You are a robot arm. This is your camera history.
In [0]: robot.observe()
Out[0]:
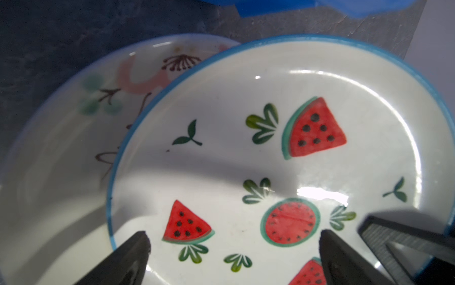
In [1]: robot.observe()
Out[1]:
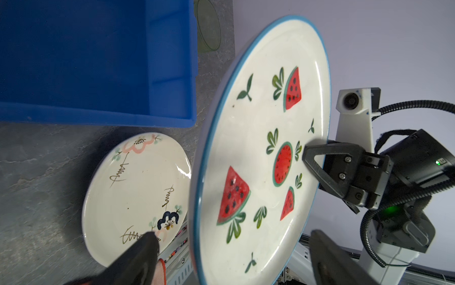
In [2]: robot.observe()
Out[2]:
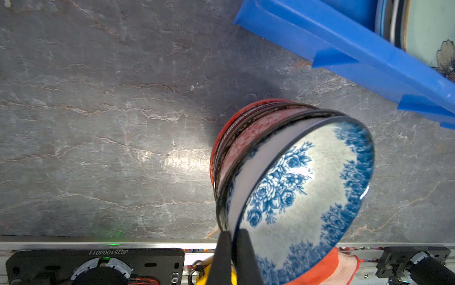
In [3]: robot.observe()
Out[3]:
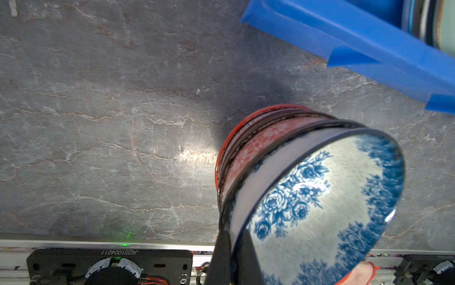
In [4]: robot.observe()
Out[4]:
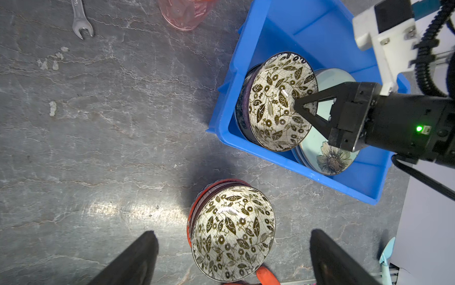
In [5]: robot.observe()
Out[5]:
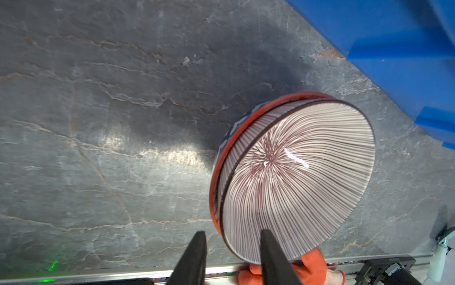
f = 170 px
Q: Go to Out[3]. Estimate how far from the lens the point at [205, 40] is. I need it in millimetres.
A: Approximately 169 mm.
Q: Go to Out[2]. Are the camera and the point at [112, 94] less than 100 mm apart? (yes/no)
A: No.
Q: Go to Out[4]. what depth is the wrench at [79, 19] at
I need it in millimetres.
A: Approximately 213 mm.
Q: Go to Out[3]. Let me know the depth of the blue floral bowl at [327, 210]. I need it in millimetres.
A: Approximately 141 mm.
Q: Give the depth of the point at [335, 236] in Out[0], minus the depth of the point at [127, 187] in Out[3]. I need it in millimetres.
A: -124 mm.
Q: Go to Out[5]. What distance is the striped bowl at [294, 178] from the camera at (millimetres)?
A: Approximately 155 mm.
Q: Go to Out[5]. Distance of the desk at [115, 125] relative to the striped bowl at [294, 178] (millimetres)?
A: Approximately 153 mm.
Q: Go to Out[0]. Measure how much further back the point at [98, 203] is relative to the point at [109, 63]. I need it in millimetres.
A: Approximately 26 mm.
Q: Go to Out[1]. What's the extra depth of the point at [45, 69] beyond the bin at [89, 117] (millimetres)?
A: Approximately 42 mm.
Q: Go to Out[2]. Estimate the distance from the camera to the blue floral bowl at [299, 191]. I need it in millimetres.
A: Approximately 156 mm.
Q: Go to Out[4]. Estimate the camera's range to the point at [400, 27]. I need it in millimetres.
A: Approximately 164 mm.
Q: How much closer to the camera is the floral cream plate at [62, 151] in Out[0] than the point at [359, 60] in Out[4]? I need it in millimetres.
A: 245 mm.
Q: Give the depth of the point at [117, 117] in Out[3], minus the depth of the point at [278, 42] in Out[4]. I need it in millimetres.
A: -143 mm.
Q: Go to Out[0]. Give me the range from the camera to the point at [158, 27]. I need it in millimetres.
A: Approximately 100 mm.
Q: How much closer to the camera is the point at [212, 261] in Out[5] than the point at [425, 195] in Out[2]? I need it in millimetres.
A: 115 mm.
